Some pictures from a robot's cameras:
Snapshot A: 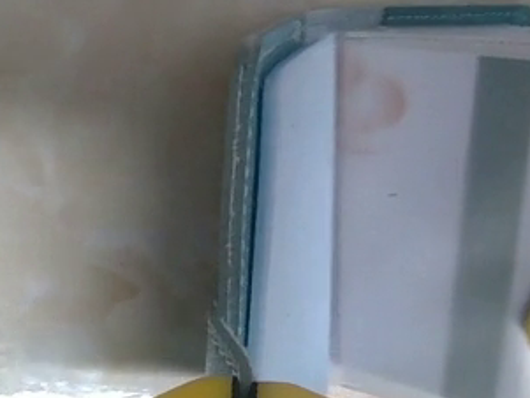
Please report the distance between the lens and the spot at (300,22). around 6.4 inches
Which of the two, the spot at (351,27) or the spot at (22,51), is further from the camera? the spot at (351,27)
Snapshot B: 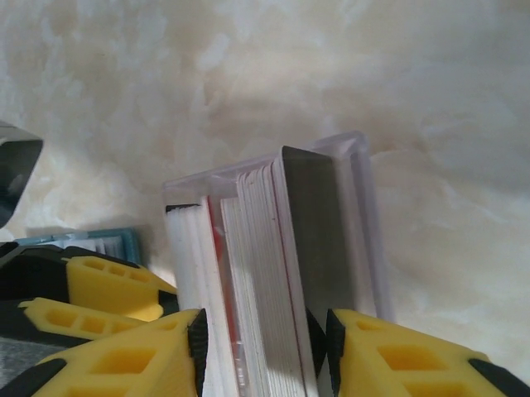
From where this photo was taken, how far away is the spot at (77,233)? around 10.1 inches
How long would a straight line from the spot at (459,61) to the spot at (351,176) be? around 2.5 inches
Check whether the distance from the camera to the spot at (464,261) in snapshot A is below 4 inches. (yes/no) no
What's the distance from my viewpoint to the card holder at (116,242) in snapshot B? around 8.8 inches
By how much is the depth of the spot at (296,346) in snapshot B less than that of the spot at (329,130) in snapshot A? 2.5 inches
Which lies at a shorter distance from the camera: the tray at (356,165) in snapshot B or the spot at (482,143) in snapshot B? the spot at (482,143) in snapshot B
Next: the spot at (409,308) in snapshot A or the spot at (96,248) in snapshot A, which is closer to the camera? the spot at (96,248) in snapshot A
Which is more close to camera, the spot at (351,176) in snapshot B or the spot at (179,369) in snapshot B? the spot at (179,369) in snapshot B
